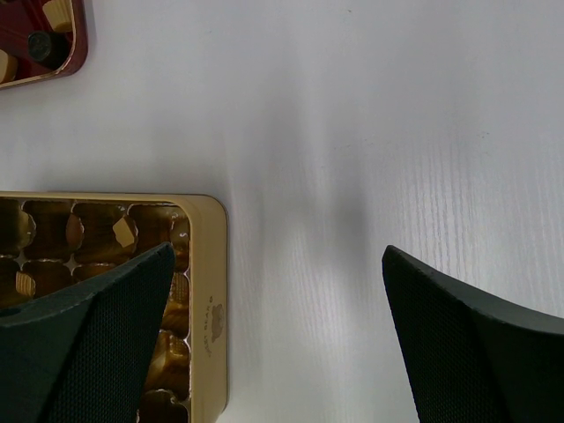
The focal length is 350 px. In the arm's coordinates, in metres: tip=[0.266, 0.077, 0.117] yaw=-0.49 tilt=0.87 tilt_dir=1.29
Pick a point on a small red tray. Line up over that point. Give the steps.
Small red tray: at (22, 17)
Where the gripper would land: (312, 232)
Offset right in the image ≈ -0.242 m
Offset up in the image ≈ 0.173 m
Image right, in the arm's axes = (cos(yaw), sin(yaw)) = (cos(-0.49), sin(-0.49)) = (0.882, -0.471)
Image up, in the arm's axes = (-sin(yaw), cos(yaw)) = (0.471, 0.882)
Move = offset right × image right + offset up × image up = -0.242 × (0.882, -0.471) + 0.173 × (0.471, 0.882) = (-0.132, 0.267) m
Goal = tip + move = (0.266, 0.077) + (-0.132, 0.267) = (0.134, 0.344) m
Length of the move = √((-0.132)² + 0.267²) = 0.298 m
Lined up before moving (within 0.02 m)? 0.298 ≥ 0.02, so no
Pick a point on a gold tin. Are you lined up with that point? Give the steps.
Gold tin: at (137, 218)
Where the gripper would land: (312, 232)
Offset right in the image ≈ -0.109 m
Offset up in the image ≈ 0.010 m
Image right, in the arm's axes = (cos(yaw), sin(yaw)) = (cos(-0.49), sin(-0.49)) = (0.882, -0.471)
Image up, in the arm's axes = (-sin(yaw), cos(yaw)) = (0.471, 0.882)
Move = offset right × image right + offset up × image up = -0.109 × (0.882, -0.471) + 0.010 × (0.471, 0.882) = (-0.091, 0.060) m
Goal = tip + move = (0.266, 0.077) + (-0.091, 0.060) = (0.175, 0.137) m
Length of the move = √((-0.091)² + 0.060²) = 0.109 m
Lined up (within 0.02 m)? 0.109 ≥ 0.02, so no
